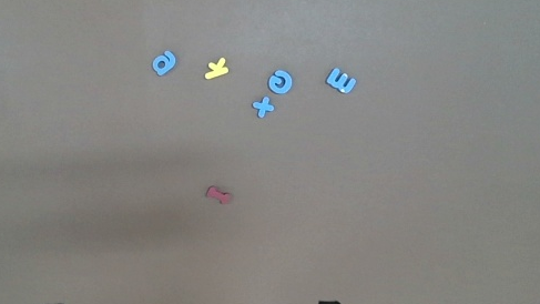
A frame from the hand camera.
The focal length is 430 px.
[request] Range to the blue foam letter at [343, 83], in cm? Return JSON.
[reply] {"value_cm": 60.4}
